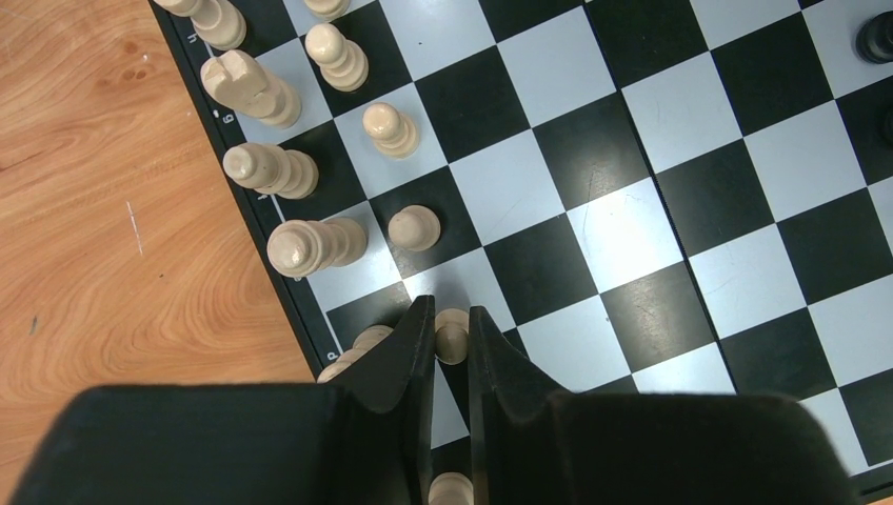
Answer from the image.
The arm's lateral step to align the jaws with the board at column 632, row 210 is 6.2 centimetres to the right.
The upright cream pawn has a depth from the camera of 14.3 centimetres.
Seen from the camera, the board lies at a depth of 15.8 centimetres.
